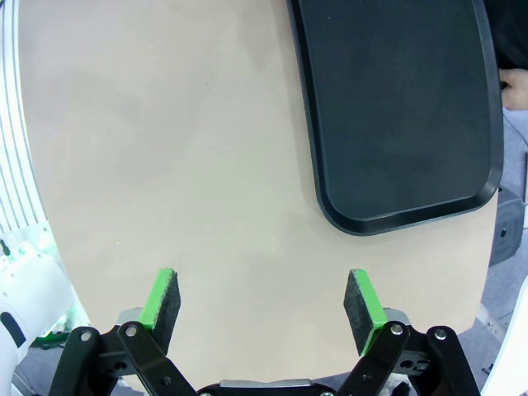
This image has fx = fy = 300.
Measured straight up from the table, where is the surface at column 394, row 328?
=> 23.3 cm
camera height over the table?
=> 30.3 cm
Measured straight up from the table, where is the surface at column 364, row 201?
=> 0.0 cm
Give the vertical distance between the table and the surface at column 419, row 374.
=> 24.2 cm
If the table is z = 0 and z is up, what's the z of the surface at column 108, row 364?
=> 23.7 cm
